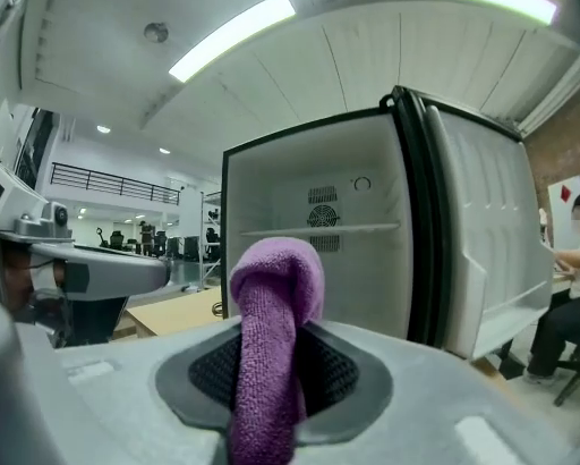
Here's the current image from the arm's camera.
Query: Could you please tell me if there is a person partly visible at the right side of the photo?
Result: Yes, there is.
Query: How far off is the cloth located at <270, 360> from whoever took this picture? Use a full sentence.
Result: The estimated depth of the cloth located at <270, 360> from the camera is 0.06 m.
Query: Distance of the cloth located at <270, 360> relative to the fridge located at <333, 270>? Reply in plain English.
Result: Straight-line distance, the fridge located at <333, 270> to the cloth located at <270, 360>: 0.45 m.
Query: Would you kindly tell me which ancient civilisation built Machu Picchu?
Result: The Inca.
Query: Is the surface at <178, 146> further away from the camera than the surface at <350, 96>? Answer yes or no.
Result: Yes
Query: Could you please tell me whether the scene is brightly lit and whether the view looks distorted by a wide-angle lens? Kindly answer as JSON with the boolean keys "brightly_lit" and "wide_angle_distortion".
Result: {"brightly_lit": true, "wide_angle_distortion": true}
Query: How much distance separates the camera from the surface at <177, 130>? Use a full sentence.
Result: The estimated depth of the surface at <177, 130> from the camera is 2.22 m.
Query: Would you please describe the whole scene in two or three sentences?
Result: A gripper is holding a purple cloth in front of an open, nearly empty fridge with a white interior. The room is large and white, with ceiling lights, a dark railing on an upper level and a metal rack in the background. Part of a seated person can be seen at the right edge.
